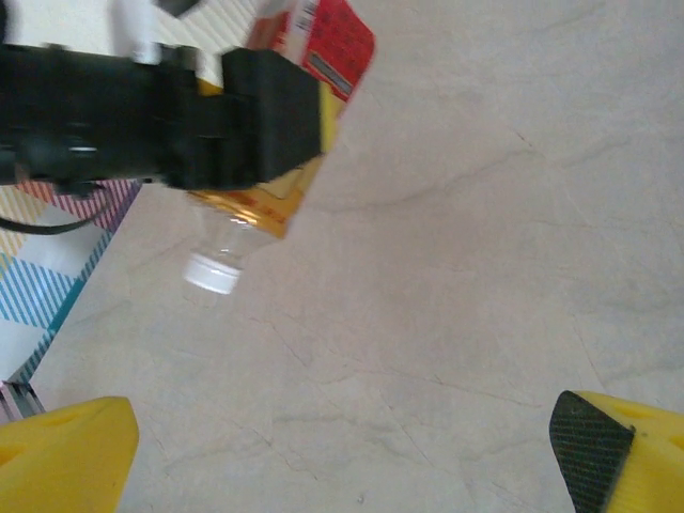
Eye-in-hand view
Between the spot at pixel [566, 359] and the spot at pixel [401, 51], the lens is nearest to the spot at pixel [566, 359].
Relative to the camera, the spot at pixel [553, 488] sits at a depth of 8.8 inches.
In this image, the depth of the spot at pixel [506, 95] is roughly 13.4 inches.
